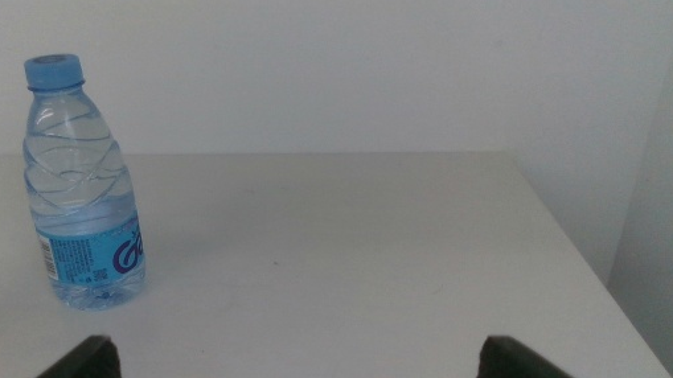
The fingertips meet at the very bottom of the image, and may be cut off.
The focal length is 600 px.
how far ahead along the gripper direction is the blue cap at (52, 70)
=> About 24.6 centimeters
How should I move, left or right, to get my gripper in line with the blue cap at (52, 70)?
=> Left
